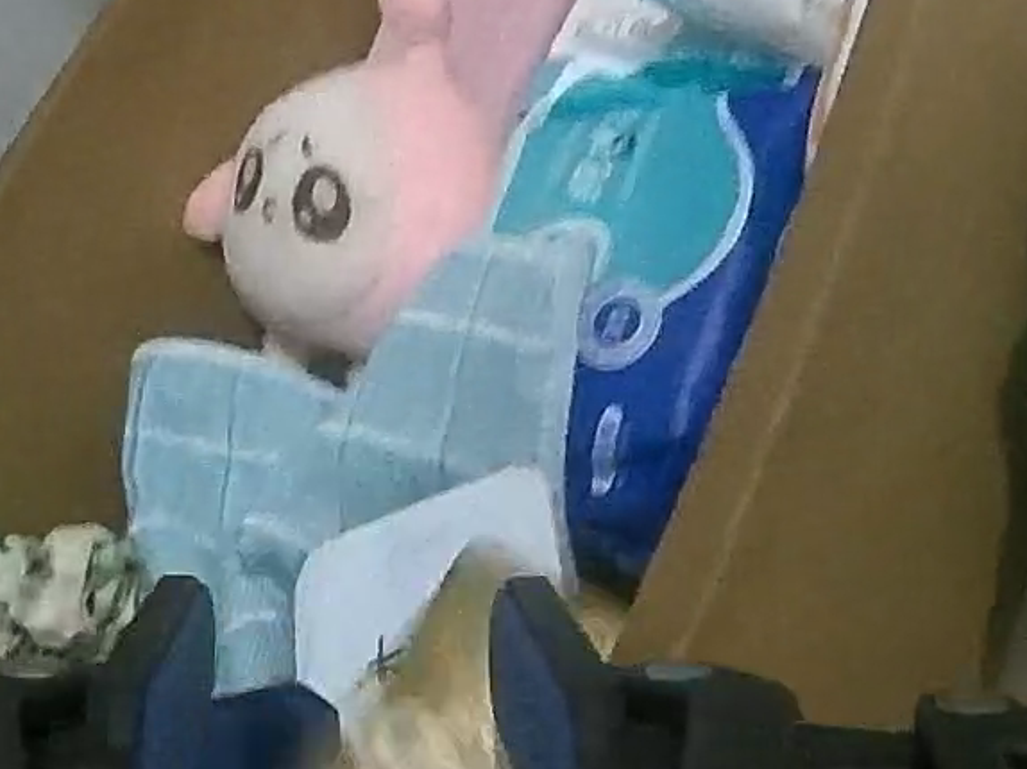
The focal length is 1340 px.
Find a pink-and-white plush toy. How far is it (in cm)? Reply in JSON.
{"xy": [371, 169], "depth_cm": 38.0}
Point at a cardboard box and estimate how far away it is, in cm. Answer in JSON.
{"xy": [857, 524], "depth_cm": 19.3}
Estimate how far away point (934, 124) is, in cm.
20.3
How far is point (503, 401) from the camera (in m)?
0.313
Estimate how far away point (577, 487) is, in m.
0.294
